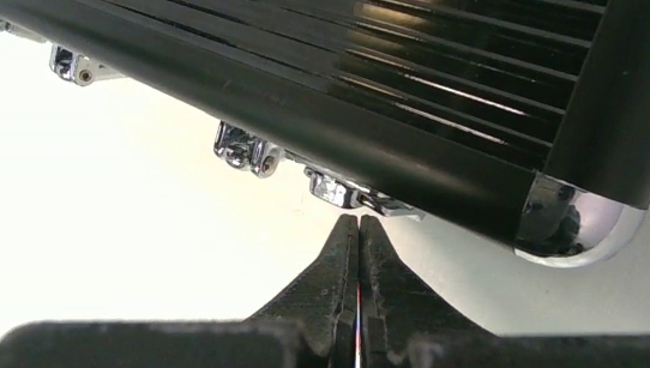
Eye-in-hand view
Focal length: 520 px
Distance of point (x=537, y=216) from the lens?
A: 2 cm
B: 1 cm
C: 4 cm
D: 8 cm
D
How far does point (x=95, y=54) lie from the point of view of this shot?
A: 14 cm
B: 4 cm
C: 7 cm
A
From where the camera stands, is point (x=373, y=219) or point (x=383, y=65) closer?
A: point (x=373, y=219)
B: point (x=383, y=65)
B
